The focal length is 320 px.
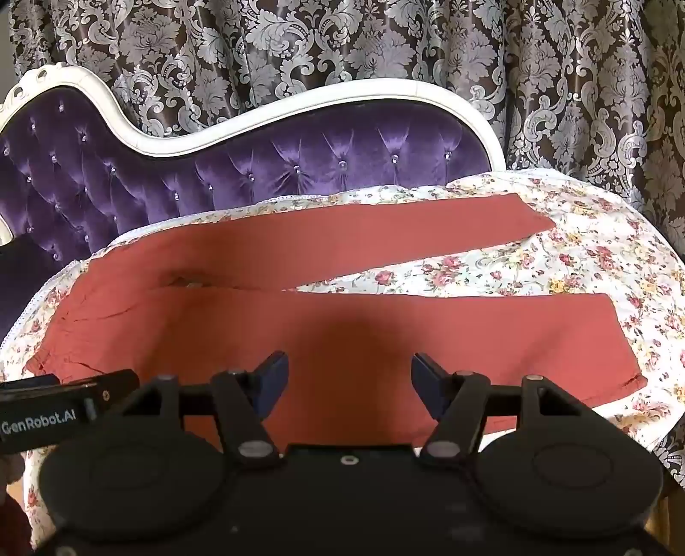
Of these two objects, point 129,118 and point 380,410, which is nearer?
point 380,410

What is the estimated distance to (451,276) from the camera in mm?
352

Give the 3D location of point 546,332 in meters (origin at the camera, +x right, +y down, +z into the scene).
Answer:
(0.191, 0.050, 0.266)

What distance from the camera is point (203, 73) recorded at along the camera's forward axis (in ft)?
1.670

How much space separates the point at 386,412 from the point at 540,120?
0.641m

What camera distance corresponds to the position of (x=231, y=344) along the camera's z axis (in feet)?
1.030

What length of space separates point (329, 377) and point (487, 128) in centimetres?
56.4

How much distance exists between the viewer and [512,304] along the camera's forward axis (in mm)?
300

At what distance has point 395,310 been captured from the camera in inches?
12.55

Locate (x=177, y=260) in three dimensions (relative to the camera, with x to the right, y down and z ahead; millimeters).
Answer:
(-282, -35, 463)

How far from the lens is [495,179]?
0.545 m

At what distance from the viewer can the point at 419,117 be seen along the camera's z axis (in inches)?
20.65

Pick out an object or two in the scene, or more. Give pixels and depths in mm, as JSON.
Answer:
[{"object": "patterned grey curtain", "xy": [385, 43], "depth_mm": 474}]

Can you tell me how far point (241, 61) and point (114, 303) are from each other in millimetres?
504

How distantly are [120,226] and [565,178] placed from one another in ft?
3.373

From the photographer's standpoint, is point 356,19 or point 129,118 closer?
point 356,19

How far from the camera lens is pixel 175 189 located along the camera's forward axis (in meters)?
0.614

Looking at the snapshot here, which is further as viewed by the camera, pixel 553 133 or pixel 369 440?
pixel 553 133
